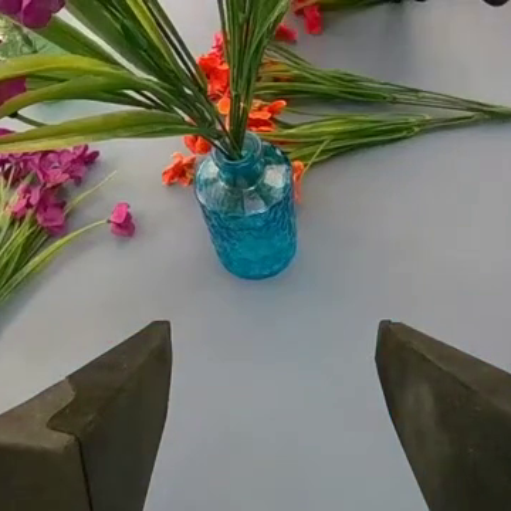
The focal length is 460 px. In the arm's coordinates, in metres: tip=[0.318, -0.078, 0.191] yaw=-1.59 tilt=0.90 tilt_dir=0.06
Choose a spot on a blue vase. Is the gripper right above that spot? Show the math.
Blue vase: at (247, 212)
Where the gripper would land: (285, 460)
Error right in the picture ≈ -0.013 m
Error up in the picture ≈ 0.127 m
Picture right, in the arm's axes = (cos(yaw), sin(yaw)) = (cos(-1.59), sin(-1.59)) = (-0.019, -1.000)
Picture up, in the arm's axes = (-sin(yaw), cos(yaw)) = (1.000, -0.019)
Move = error right × picture right + error up × picture up = -0.013 × (-0.019, -1.000) + 0.127 × (1.000, -0.019) = (0.127, 0.011) m
New position = tip + move = (0.318, -0.078) + (0.127, 0.011) = (0.445, -0.067) m
Distance to move = √(0.127² + 0.011²) = 0.127 m
Lined up (within 0.02 m)? 0.127 ≥ 0.02, so no
